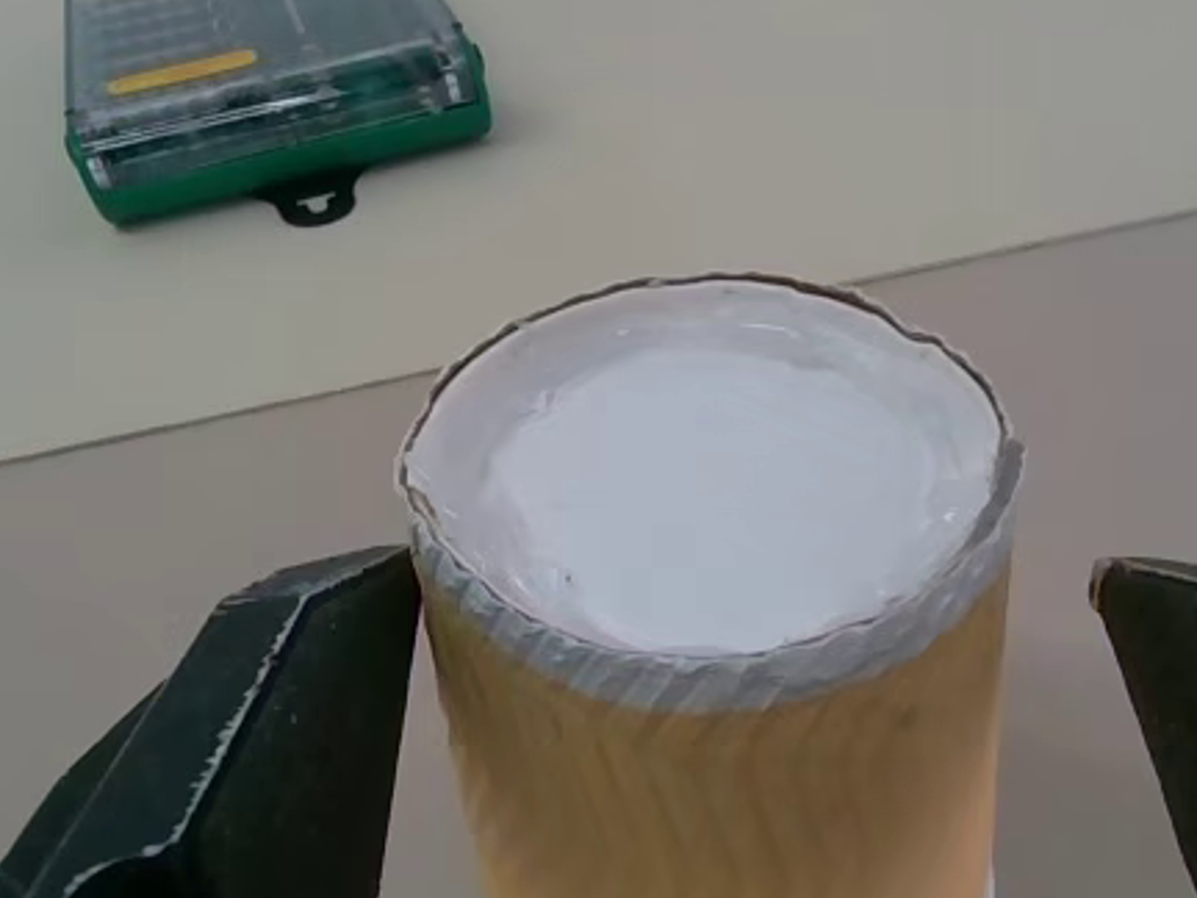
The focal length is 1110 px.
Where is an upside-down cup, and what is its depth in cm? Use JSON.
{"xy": [716, 663], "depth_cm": 7.9}
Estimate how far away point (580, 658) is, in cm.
8.1
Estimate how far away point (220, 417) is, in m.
0.233
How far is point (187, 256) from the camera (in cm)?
28.5
